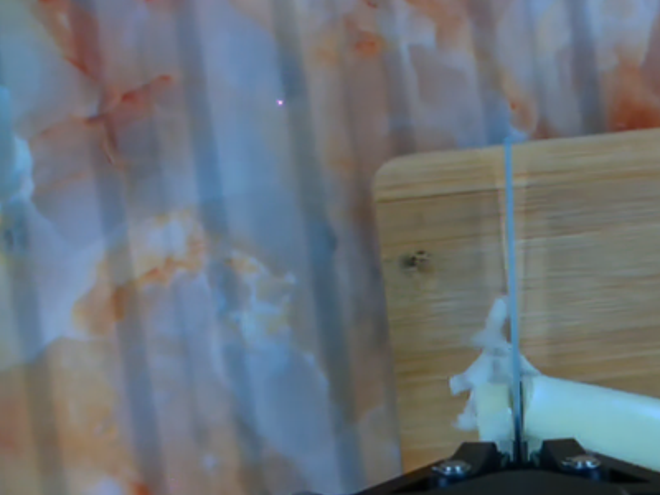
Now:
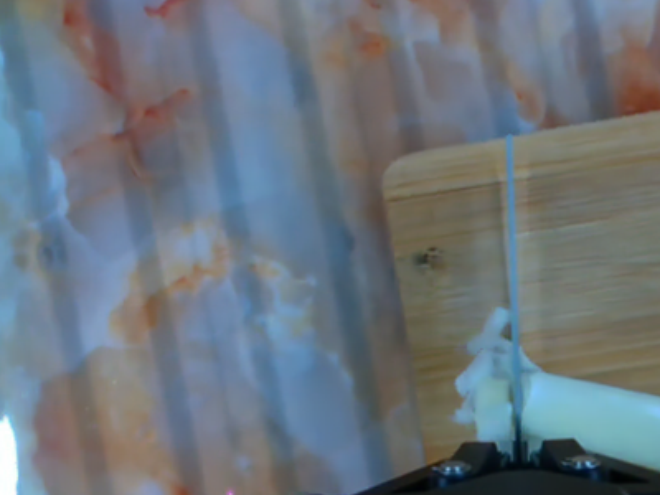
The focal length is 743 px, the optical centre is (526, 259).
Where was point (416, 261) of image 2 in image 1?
[403, 264]
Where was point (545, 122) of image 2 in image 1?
[537, 133]
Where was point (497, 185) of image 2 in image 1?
[493, 192]
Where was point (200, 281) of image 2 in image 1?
[173, 273]
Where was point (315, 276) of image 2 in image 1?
[295, 274]
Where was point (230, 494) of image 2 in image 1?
[193, 493]
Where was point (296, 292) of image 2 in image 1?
[273, 290]
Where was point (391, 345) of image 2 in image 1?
[371, 348]
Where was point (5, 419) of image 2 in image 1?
out of view
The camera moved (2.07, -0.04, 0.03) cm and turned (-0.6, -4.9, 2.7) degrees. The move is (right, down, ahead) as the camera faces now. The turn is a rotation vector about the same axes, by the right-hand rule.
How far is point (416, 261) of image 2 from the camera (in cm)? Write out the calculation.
In image 1: (403, 264)
Lens distortion: small
With the camera's turn undone = (403, 264) rotated by (0.6, 4.9, -2.7) degrees = (468, 260)
Disparity in x = 468 - 416 = 52 px
Pixels from centre = 468 - 526 = -58 px
Depth = (focal length * move right - pixels from centre * move ahead) / disparity = (743 * 2.07 - (-58) * 0.03) / 52 = (1538.01 - (-1.74)) / 52 = 1539.75 / 52 = 29.6 cm
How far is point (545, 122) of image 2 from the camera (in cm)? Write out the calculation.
In image 1: (537, 133)
Lens distortion: small
With the camera's turn undone = (537, 133) rotated by (0.6, 4.9, -2.7) degrees = (595, 122)
Disparity in x = 595 - 545 = 50 px
Pixels from centre = 595 - 526 = 69 px
Depth = (focal length * move right - pixels from centre * move ahead) / disparity = (743 * 2.07 - 69 * 0.03) / 50 = (1538.01 - 2.07) / 50 = 1535.94 / 50 = 30.7 cm
